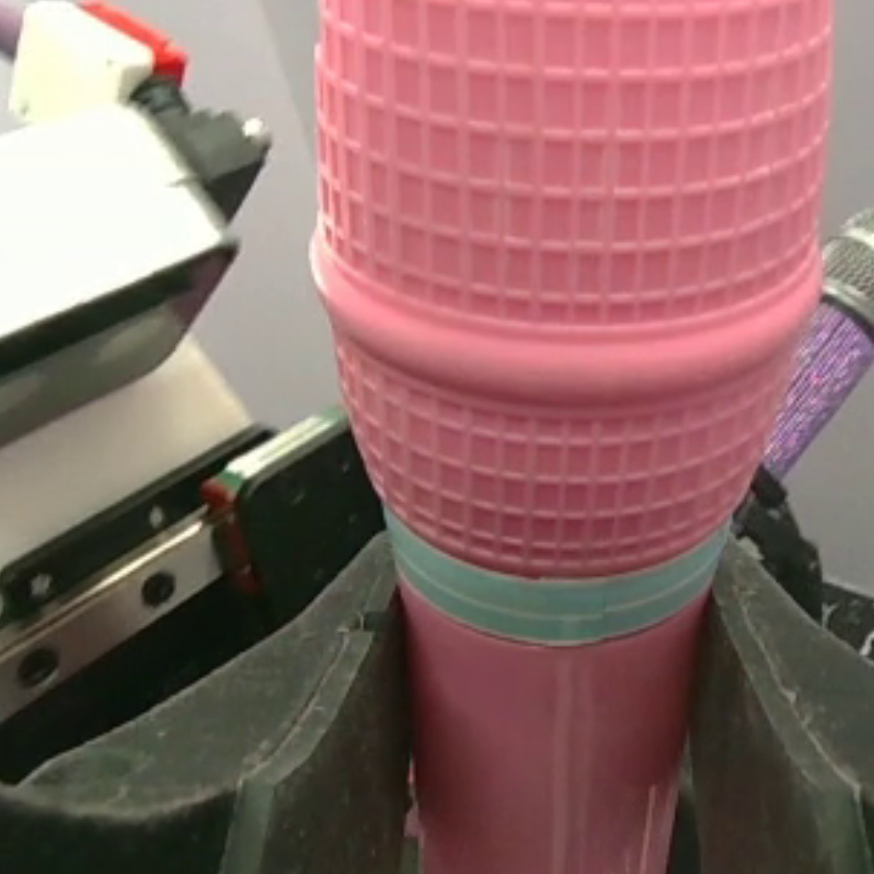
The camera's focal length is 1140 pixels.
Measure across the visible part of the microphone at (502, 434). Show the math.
True size ≈ 3.6 cm
Endpoints: (356, 432), (765, 439)
Size in the image = √((765 - 356)² + (439 - 432)²) = 409 px
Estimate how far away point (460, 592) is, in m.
0.105
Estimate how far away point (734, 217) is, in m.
0.083
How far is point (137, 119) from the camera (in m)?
0.141
